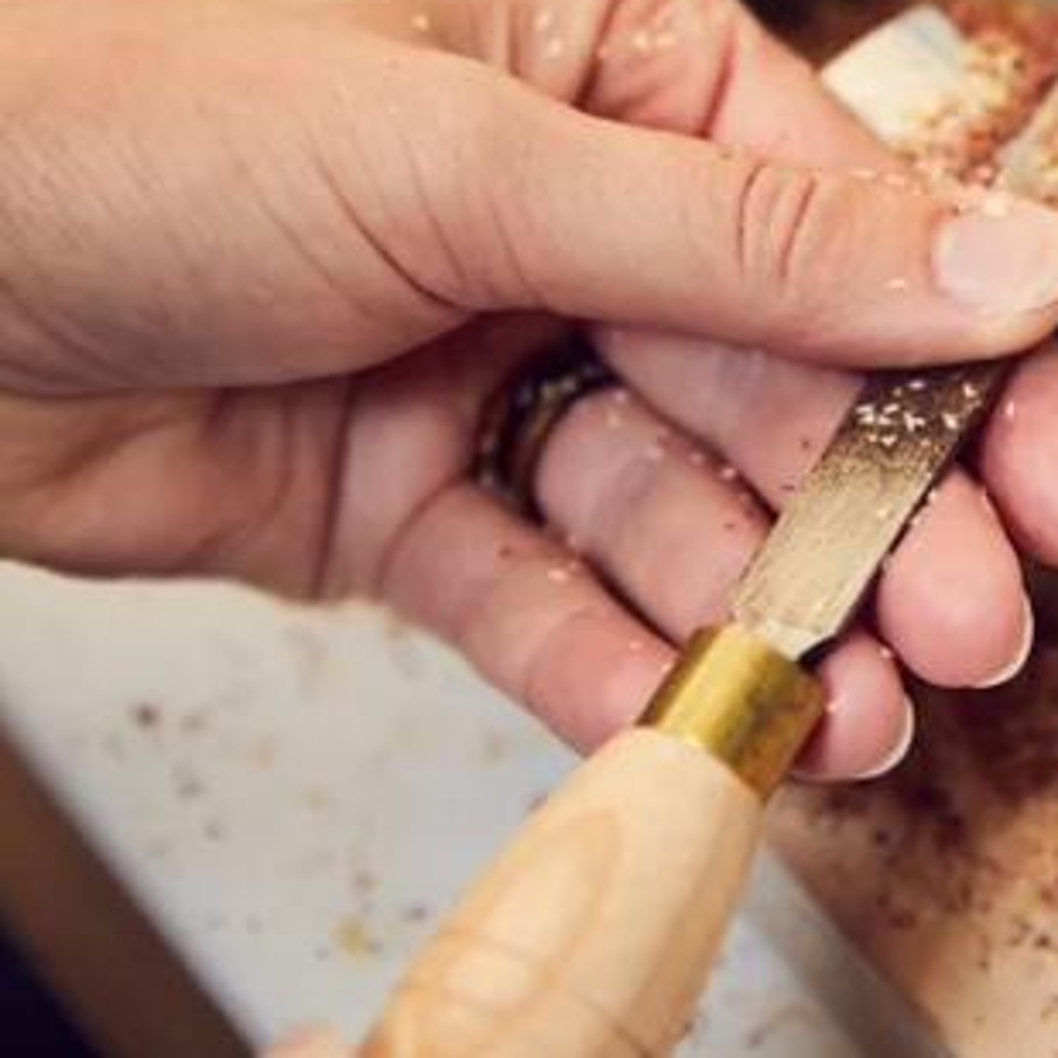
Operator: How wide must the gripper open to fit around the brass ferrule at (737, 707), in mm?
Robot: 14 mm
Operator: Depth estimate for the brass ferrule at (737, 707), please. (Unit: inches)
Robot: 13.1 in
